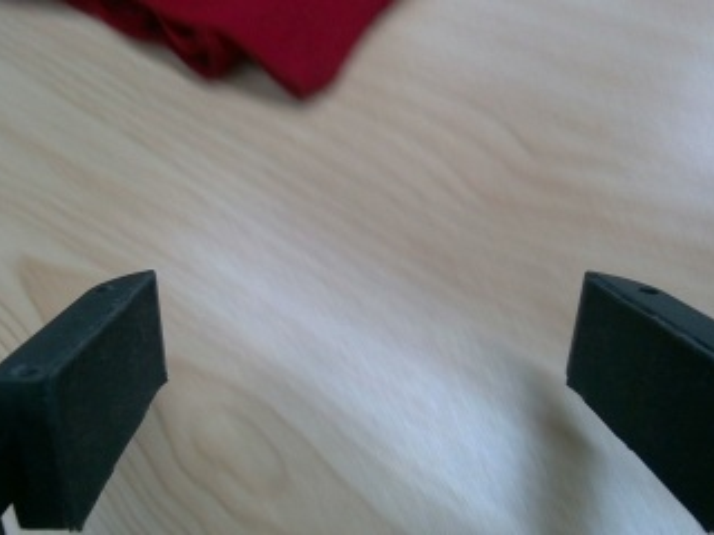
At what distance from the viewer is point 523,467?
4.20 inches

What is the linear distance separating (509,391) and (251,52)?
144 millimetres

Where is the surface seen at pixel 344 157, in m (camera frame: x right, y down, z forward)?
(-0.004, -0.036, 0.158)

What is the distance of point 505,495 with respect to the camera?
10.4 cm

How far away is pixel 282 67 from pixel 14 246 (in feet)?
0.356

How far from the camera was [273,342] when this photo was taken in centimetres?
12.4

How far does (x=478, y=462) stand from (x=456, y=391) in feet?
0.054

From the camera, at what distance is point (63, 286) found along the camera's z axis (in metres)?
0.136

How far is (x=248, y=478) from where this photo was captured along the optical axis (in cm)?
10.7

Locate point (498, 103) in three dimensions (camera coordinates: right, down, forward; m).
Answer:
(0.048, -0.056, 0.170)

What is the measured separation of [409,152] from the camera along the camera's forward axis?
15.8 cm

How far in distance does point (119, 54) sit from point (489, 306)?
18.5 centimetres

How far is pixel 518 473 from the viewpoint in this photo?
106mm

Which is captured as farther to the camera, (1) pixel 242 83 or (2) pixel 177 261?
(1) pixel 242 83

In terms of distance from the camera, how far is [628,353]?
0.081m

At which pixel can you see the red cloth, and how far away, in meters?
(253,34), 0.179 meters

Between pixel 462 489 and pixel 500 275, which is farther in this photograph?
pixel 500 275

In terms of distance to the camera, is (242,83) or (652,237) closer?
(652,237)
